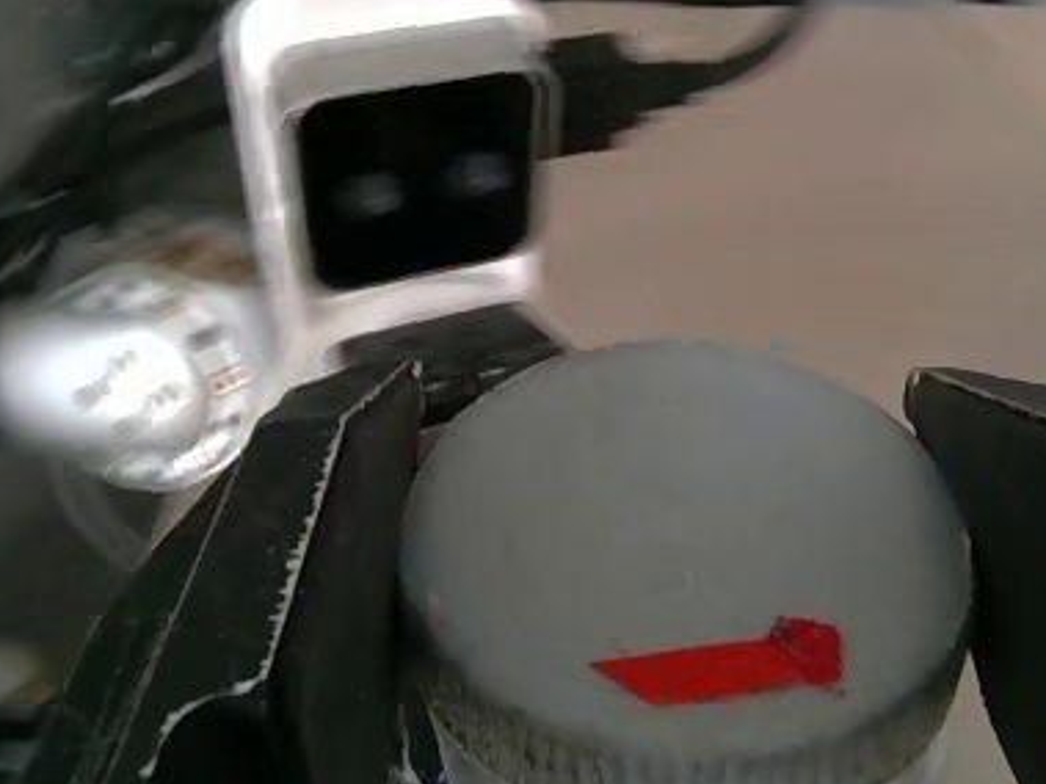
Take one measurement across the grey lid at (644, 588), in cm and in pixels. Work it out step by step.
Actual size: about 4.2 cm
Opposite edges: (404, 588), (967, 588)
Apparent size = 967 - 404 = 563 px
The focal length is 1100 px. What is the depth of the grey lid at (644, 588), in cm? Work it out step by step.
Distance from the camera = focal length * actual size / apparent size = 1100 * 4.2 / 563 = 8.2 cm
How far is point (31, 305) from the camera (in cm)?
26.5
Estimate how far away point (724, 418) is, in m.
0.10
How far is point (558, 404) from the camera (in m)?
0.10
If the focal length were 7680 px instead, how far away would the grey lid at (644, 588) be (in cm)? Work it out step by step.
Distance from the camera = focal length * actual size / apparent size = 7680 * 4.2 / 563 = 57.3 cm
